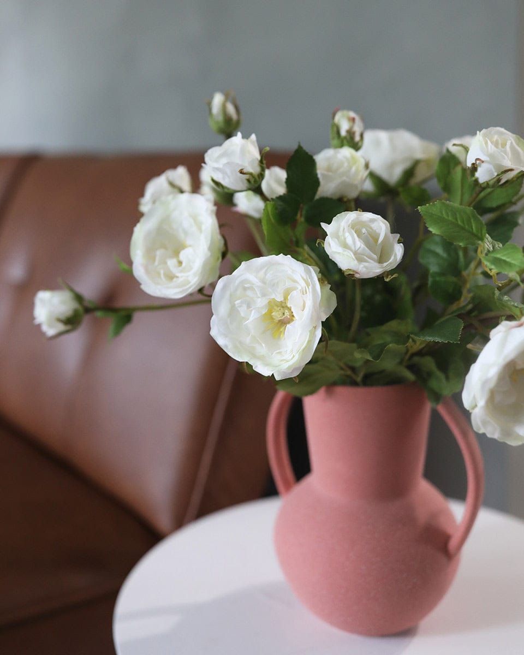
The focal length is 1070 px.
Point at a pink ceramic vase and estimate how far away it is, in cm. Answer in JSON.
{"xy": [369, 507], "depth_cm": 96.2}
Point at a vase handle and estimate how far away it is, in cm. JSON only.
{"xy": [471, 472], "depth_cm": 96.9}
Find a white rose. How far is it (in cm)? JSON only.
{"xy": [271, 314], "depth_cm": 78.7}
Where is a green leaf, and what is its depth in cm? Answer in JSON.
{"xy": [454, 222], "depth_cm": 77.9}
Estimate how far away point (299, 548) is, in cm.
97.3
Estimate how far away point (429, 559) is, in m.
0.94
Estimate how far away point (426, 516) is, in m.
0.97
